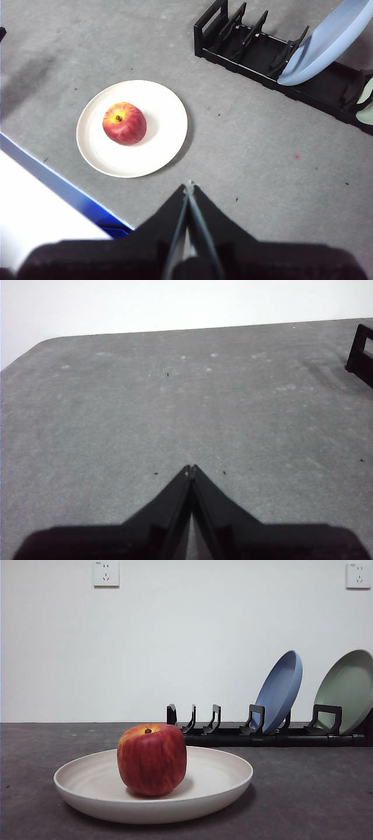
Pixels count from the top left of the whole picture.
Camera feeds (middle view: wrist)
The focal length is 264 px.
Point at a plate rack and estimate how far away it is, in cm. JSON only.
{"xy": [360, 356], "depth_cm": 42.6}
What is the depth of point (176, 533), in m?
0.086
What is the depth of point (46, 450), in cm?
32.6
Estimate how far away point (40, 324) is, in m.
0.689
